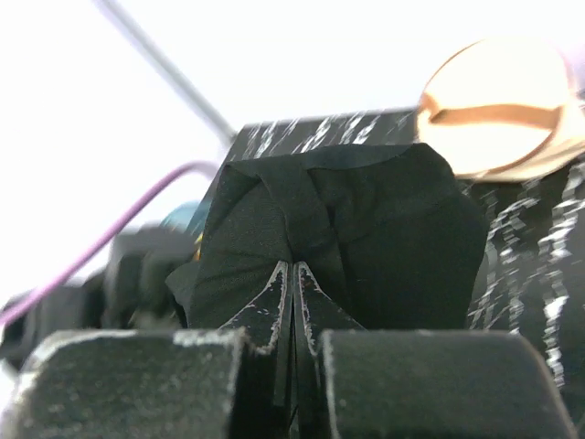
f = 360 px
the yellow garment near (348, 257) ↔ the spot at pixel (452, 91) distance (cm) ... Not in view
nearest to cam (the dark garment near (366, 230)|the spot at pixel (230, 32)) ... dark garment near (366, 230)
